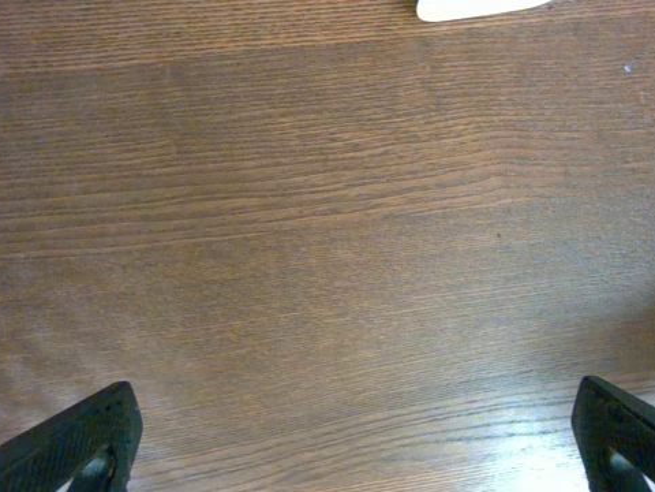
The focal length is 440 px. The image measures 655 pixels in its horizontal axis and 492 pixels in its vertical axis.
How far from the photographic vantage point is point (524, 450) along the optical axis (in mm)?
301

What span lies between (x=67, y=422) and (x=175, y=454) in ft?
0.815

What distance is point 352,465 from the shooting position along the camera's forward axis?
0.299 metres

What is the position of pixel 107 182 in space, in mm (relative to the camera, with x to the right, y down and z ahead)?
(-128, -37, 268)

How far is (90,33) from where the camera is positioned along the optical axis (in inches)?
10.08

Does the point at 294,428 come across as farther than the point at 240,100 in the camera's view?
Yes

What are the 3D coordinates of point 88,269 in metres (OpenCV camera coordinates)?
(-0.143, 0.014, 0.276)

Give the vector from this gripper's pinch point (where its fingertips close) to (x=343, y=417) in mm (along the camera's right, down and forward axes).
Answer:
(5, 80, 199)

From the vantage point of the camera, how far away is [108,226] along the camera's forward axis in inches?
10.71

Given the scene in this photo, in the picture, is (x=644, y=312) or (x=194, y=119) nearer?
(x=194, y=119)

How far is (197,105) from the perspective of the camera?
0.263 m

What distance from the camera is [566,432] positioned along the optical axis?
0.985 feet

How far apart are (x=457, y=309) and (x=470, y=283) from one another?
1.9cm

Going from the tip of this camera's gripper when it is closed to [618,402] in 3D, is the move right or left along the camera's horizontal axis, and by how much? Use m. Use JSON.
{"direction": "right", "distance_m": 0.047}

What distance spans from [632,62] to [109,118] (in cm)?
32.0

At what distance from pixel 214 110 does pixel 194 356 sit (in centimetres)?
15.1

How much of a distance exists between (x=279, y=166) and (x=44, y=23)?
14.8 cm

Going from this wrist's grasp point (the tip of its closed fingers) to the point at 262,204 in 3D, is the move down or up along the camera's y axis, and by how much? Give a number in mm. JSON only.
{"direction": "up", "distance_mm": 59}

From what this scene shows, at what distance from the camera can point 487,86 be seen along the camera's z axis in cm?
26.5

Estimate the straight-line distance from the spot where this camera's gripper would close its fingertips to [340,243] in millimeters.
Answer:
185

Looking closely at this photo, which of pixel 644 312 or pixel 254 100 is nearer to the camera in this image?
pixel 254 100

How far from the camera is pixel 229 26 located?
257 mm

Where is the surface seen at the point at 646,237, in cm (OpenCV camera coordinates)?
(21.4, -0.6, 28.1)

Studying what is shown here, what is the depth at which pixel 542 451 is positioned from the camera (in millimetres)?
302

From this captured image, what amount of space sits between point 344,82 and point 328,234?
0.091m
